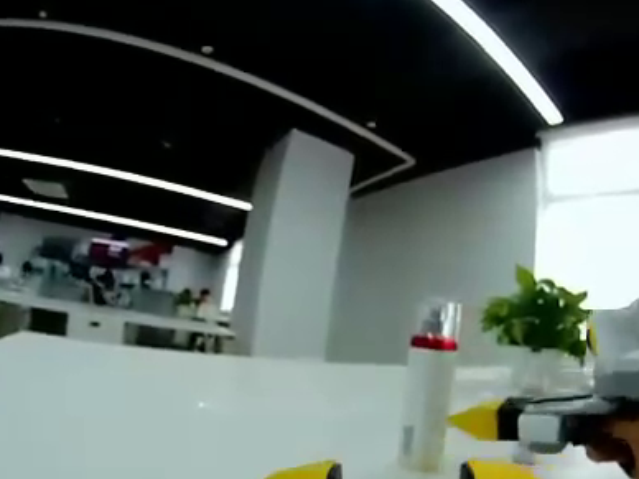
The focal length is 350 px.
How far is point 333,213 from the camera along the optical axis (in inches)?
128.02

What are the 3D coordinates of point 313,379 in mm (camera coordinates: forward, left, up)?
(735, 20, -308)

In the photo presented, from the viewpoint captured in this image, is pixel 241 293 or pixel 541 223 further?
pixel 241 293

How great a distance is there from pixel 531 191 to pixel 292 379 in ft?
7.835

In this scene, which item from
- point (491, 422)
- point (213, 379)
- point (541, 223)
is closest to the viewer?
point (491, 422)

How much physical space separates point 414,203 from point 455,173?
0.508m

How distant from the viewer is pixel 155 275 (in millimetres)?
4344

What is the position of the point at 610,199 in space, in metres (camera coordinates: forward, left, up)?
(1.764, -1.921, 0.374)

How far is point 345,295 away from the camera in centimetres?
370.6

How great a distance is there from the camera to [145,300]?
110.90 inches

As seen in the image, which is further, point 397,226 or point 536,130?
point 397,226

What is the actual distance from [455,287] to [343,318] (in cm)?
138.7

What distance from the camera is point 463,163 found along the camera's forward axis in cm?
292.2

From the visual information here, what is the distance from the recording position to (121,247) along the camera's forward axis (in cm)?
417.3

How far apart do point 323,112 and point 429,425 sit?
2.781 m

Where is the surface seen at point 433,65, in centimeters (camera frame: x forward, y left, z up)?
(223.7, -75.0, 131.2)

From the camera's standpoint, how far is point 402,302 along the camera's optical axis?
3024 mm

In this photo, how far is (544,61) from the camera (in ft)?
5.995

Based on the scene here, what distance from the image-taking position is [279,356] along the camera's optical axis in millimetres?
2730

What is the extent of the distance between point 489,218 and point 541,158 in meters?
0.660

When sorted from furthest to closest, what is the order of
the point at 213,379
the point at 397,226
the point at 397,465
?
the point at 397,226 → the point at 213,379 → the point at 397,465

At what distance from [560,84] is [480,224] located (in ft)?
4.368
